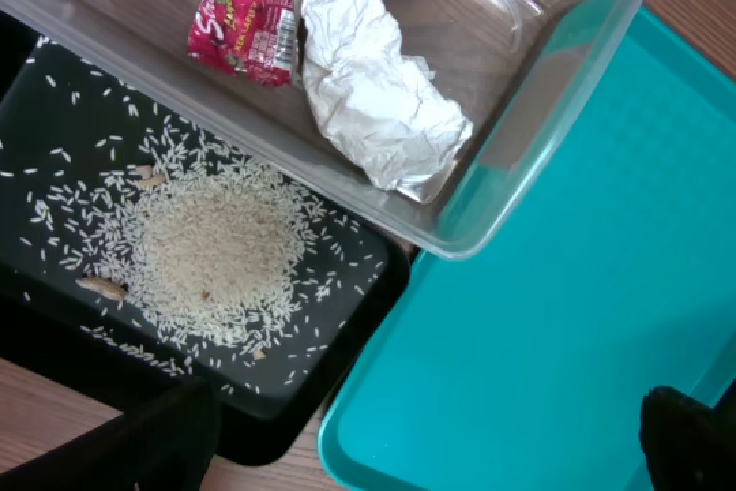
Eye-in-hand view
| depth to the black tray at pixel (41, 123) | 263 mm |
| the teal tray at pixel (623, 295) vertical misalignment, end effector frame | 124 mm down |
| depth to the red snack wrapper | 256 mm |
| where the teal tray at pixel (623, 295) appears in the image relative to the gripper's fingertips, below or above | above |
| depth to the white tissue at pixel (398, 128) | 257 mm |
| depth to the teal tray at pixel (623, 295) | 364 mm |
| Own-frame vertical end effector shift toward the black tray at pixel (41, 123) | up |
